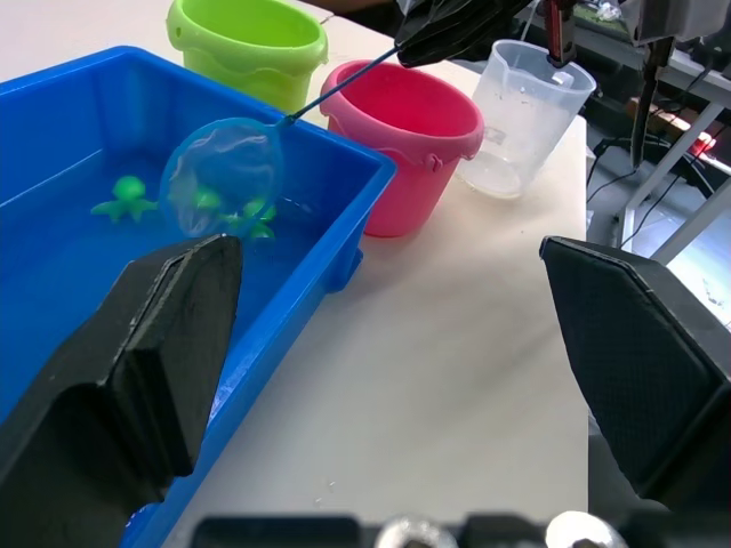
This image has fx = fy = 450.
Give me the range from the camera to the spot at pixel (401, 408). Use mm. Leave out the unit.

234

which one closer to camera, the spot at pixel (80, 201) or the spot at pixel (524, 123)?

spot at pixel (80, 201)

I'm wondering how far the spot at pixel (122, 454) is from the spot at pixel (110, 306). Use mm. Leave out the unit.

21

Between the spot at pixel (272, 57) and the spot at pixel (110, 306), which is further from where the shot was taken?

spot at pixel (272, 57)

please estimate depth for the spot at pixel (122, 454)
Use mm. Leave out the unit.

62

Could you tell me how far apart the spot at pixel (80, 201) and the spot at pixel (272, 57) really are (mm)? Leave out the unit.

149

